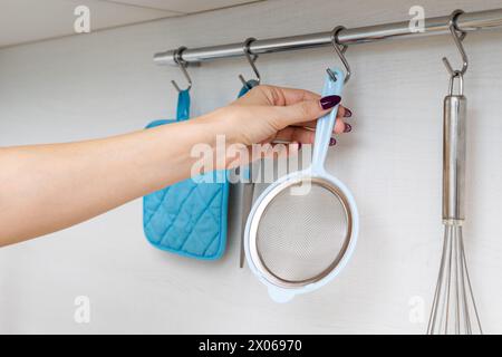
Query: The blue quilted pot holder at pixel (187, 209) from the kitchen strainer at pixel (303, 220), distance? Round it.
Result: 8 in.
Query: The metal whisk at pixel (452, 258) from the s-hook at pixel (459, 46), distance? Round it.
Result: 7 in.
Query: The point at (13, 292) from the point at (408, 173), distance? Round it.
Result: 29 in.
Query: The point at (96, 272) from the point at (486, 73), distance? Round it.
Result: 25 in.
